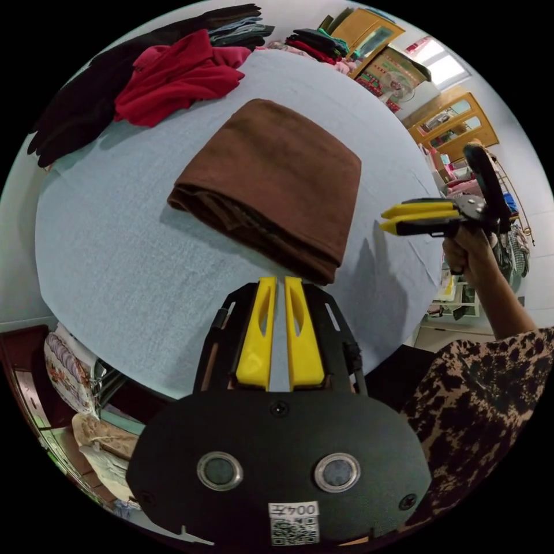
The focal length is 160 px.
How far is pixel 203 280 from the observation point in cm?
21.9

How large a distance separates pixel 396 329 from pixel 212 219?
468 mm

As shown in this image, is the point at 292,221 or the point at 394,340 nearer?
the point at 292,221

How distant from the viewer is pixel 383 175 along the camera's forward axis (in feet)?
1.197

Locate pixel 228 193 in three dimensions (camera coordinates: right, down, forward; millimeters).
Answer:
(-64, -112, 181)

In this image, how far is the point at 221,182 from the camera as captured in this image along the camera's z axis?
0.184 m

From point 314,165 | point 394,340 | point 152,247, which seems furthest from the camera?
point 394,340

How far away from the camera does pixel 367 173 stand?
0.341 m

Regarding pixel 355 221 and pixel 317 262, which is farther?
pixel 355 221

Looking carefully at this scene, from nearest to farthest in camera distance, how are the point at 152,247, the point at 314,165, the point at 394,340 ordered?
1. the point at 152,247
2. the point at 314,165
3. the point at 394,340

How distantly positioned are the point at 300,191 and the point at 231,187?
0.115 m

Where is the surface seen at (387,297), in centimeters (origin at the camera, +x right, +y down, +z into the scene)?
(25.1, 3.4, 32.9)

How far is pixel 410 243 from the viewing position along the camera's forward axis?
37.7 centimetres

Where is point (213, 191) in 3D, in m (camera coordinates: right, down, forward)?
(-0.084, -0.116, 0.178)

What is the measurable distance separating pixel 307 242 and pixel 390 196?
1.209ft

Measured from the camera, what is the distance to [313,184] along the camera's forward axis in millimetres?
253

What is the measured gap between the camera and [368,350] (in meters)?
0.305

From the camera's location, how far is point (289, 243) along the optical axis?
223mm

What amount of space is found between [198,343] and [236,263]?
13.3 centimetres

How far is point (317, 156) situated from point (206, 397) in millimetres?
367

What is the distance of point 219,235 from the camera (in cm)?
22.7

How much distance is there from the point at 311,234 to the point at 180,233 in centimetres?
19.6
